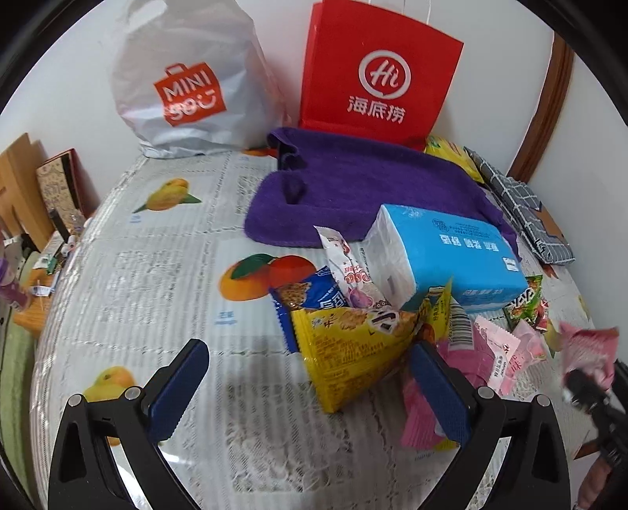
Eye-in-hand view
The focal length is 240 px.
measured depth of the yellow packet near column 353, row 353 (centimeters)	11.8
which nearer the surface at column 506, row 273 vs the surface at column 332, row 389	surface at column 332, row 389
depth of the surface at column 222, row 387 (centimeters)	13.7
